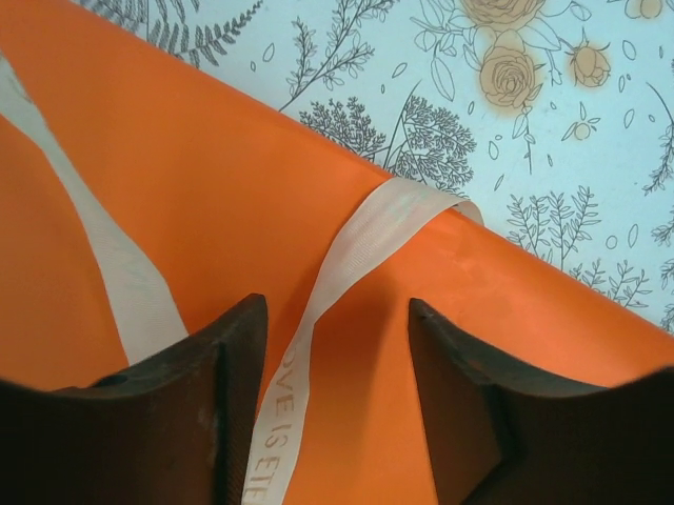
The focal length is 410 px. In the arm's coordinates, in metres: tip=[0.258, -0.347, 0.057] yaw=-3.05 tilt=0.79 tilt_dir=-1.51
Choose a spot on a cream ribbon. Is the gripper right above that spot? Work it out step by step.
Cream ribbon: at (354, 247)
Going straight down, the gripper lands at: (336, 303)
Offset right in the picture ≈ 0.006 m
Offset up in the picture ≈ 0.021 m
Picture right, in the arm's axes = (cos(yaw), sin(yaw)) = (cos(-3.05), sin(-3.05)) = (-0.996, -0.091)
Picture up, in the arm's axes = (-sin(yaw), cos(yaw)) = (0.091, -0.996)
Move = offset right × picture right + offset up × picture up = 0.006 × (-0.996, -0.091) + 0.021 × (0.091, -0.996) = (-0.004, -0.021) m
New position = tip + move = (0.258, -0.347) + (-0.004, -0.021) = (0.254, -0.368) m
Length of the move = √((-0.004)² + (-0.021)²) = 0.021 m
Lined up (within 0.02 m)? 0.021 ≥ 0.02, so no
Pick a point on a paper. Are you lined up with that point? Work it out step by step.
Paper: at (211, 210)
Going straight down, the gripper lands at: (336, 303)
Offset right in the picture ≈ -0.047 m
Offset up in the picture ≈ 0.034 m
Picture right, in the arm's axes = (cos(yaw), sin(yaw)) = (cos(-3.05), sin(-3.05)) = (-0.996, -0.091)
Picture up, in the arm's axes = (-sin(yaw), cos(yaw)) = (0.091, -0.996)
Move = offset right × picture right + offset up × picture up = -0.047 × (-0.996, -0.091) + 0.034 × (0.091, -0.996) = (0.050, -0.030) m
New position = tip + move = (0.258, -0.347) + (0.050, -0.030) = (0.308, -0.377) m
Length of the move = √(0.050² + (-0.030)²) = 0.058 m
Lined up (within 0.02 m)? 0.058 ≥ 0.02, so no
